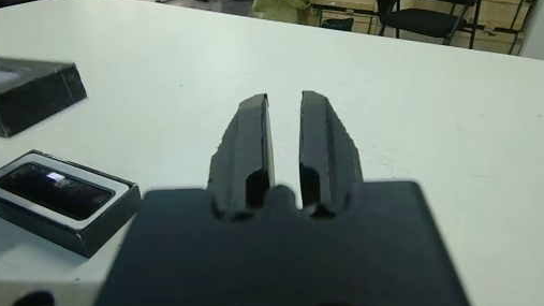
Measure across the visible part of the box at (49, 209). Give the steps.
Actual size ≈ 5.4 cm
Edges: (39, 235), (68, 163)
Size in the image = sqrt((68 - 39)^2 + (235 - 163)^2) = 78 px
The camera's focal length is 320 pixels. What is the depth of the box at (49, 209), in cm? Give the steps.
Distance from the camera = focal length * actual size / size in the image = 320 * 5.4 / 78 = 22.2 cm
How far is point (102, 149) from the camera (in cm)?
29.2
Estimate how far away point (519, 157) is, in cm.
30.5
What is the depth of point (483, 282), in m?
0.190
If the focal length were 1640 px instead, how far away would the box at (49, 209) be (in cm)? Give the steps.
Distance from the camera = focal length * actual size / size in the image = 1640 * 5.4 / 78 = 113.5 cm
